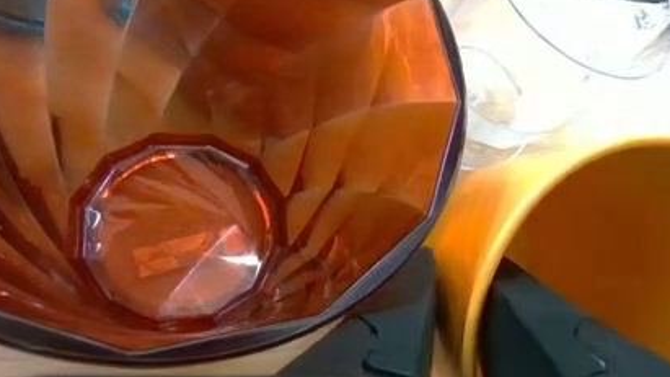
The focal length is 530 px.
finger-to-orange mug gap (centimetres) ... 5
